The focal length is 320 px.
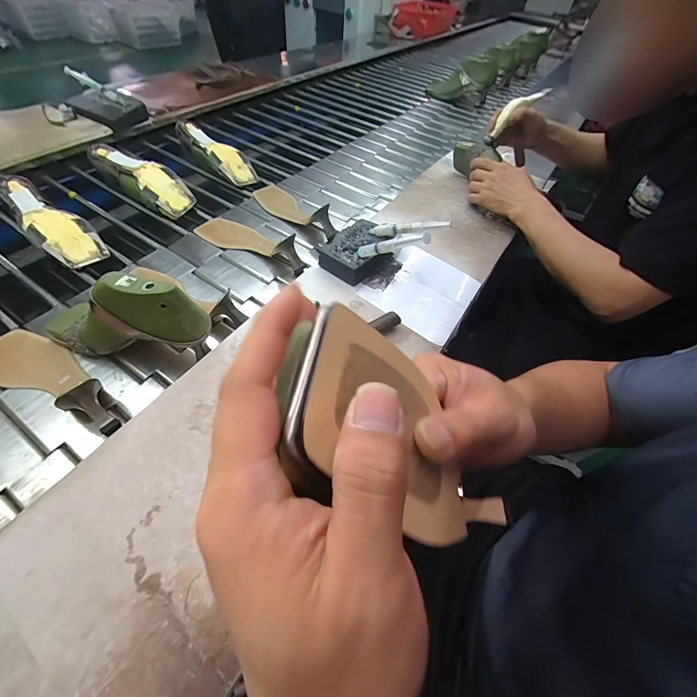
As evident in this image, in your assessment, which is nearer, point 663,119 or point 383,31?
point 663,119

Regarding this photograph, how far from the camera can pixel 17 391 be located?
0.424m

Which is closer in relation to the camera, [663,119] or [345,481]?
[345,481]

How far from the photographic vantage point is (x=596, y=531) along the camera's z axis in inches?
10.65

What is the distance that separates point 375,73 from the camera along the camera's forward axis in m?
1.522

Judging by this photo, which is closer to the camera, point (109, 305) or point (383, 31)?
point (109, 305)

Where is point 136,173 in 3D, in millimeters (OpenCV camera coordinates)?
(-440, -363, 671)

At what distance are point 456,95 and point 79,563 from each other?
5.527 ft

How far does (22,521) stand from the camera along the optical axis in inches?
11.68

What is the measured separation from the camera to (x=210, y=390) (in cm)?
39.3

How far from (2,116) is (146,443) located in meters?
0.977

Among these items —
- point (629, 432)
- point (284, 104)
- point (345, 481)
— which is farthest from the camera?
point (284, 104)

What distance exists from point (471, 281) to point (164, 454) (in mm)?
515

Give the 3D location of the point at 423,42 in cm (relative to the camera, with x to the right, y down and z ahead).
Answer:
(44.0, -180.9, 190.9)

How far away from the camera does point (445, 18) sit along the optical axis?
80.38 inches

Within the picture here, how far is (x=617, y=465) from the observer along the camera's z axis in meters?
0.289

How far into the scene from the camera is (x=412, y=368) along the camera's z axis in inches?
7.03

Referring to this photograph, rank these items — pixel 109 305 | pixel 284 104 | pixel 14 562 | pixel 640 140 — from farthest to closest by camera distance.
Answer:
pixel 284 104 > pixel 640 140 > pixel 109 305 > pixel 14 562

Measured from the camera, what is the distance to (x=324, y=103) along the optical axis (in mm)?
1172

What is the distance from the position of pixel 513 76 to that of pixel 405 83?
1.609 ft

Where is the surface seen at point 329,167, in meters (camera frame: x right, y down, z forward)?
(-0.051, -0.490, 0.877)

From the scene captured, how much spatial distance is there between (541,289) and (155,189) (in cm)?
86.6

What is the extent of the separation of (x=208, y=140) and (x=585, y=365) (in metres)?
0.902
